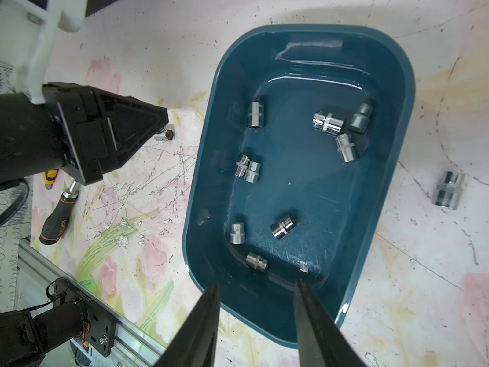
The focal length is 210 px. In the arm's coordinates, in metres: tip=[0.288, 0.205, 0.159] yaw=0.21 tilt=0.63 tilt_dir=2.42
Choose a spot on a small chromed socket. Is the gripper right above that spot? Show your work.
Small chromed socket: pixel (256, 261)
Where the gripper would land: (308, 232)
Offset right in the image ≈ -0.057 m
Offset up in the image ≈ -0.034 m
Image right, in the arm's axes = (cos(yaw), sin(yaw)) = (cos(0.21), sin(0.21)) = (0.978, 0.208)
Image up, in the arm's axes = (-sin(yaw), cos(yaw)) = (-0.208, 0.978)
Move = offset right × image right + offset up × image up = -0.057 × (0.978, 0.208) + (-0.034) × (-0.208, 0.978) = (-0.049, -0.045) m
Goal = tip + move = (0.288, 0.205) + (-0.049, -0.045) = (0.239, 0.160) m
Distance to move = √((-0.049)² + (-0.045)²) = 0.067 m
Lined up (within 0.02 m)? 0.067 ≥ 0.02, so no
